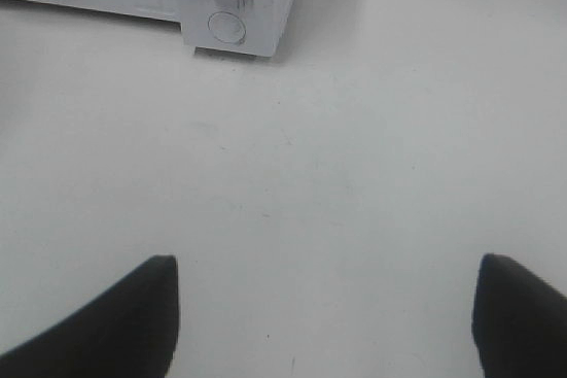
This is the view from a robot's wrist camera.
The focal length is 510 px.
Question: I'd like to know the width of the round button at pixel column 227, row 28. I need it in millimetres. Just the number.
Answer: 35

